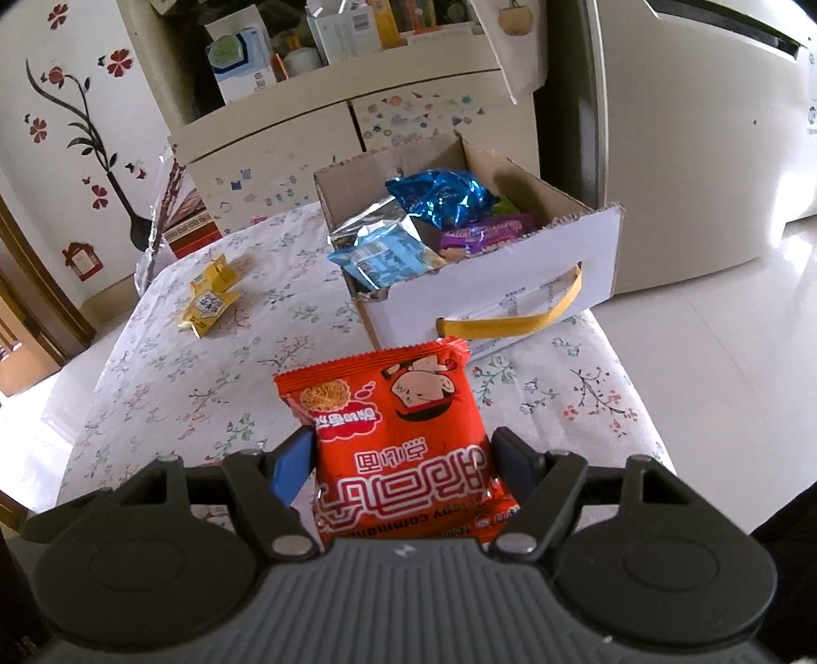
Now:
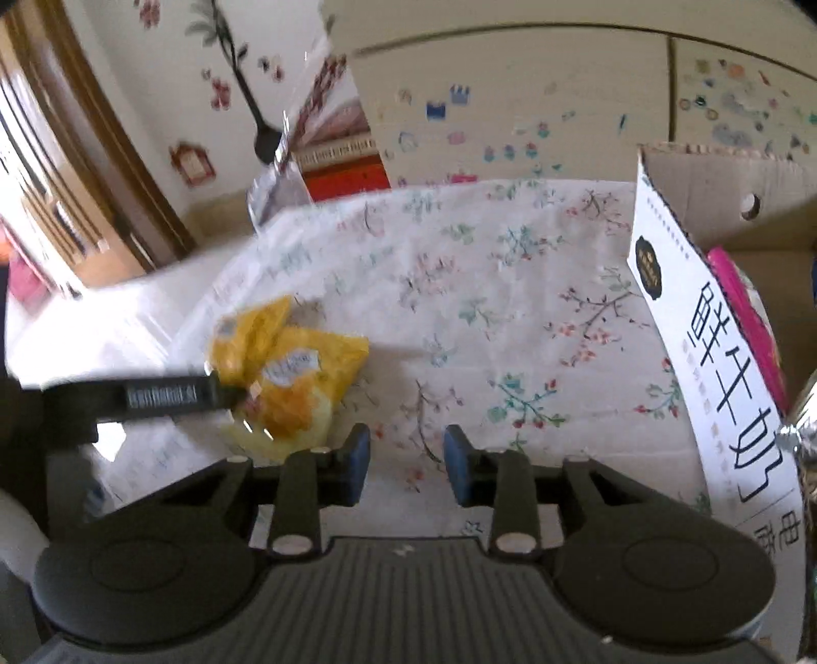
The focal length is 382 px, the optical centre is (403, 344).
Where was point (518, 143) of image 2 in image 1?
[282, 191]
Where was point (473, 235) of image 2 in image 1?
[261, 245]
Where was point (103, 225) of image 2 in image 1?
[18, 328]
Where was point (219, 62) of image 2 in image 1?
[96, 169]
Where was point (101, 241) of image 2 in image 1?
[16, 344]
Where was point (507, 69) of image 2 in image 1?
[267, 152]
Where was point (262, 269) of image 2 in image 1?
[158, 298]
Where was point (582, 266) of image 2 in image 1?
[310, 240]
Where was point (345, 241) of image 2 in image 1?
[202, 269]
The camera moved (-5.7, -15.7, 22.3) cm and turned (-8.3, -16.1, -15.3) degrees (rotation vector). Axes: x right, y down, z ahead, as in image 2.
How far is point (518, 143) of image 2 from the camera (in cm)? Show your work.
Same point in image 1: (282, 191)
Lens distortion: too large to triangulate
Estimated depth ≈ 27.8 cm
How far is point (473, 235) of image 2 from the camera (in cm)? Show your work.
Same point in image 1: (261, 245)
Lens distortion: too large to triangulate
Estimated depth ≈ 26.9 cm
